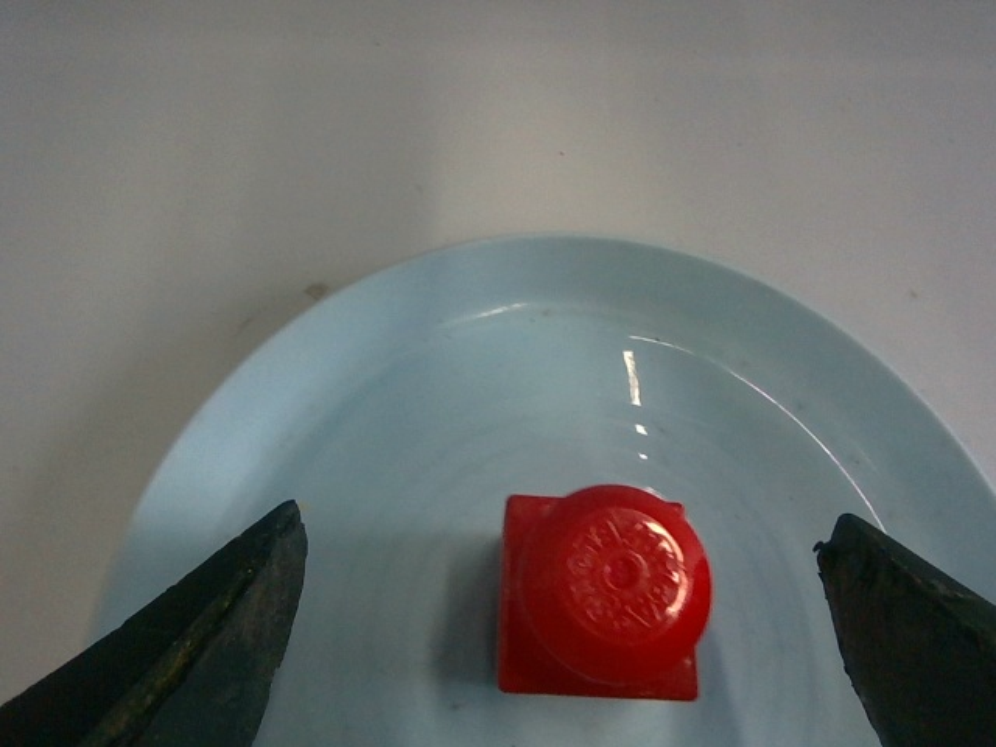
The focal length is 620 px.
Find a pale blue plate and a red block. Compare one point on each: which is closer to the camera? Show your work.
Pale blue plate: at (391, 405), depth ≈ 15.0 cm
Red block: at (607, 592), depth ≈ 8.2 cm
Depths: 8.2 < 15.0
Closer: red block
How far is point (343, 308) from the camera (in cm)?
14.3
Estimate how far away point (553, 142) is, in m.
0.20
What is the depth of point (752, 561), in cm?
13.7
